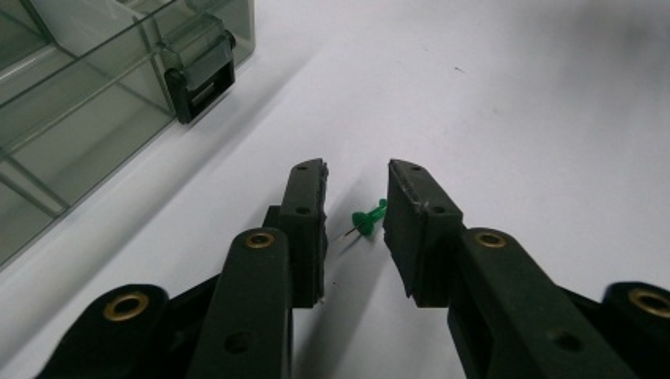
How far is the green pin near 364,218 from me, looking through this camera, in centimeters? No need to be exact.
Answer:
12 centimetres
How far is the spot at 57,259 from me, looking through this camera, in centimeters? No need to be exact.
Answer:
10 centimetres
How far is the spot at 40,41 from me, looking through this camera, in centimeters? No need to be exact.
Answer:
13 centimetres
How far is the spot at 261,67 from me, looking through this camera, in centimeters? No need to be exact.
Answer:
15 centimetres
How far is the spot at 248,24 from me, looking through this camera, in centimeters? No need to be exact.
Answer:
14 centimetres
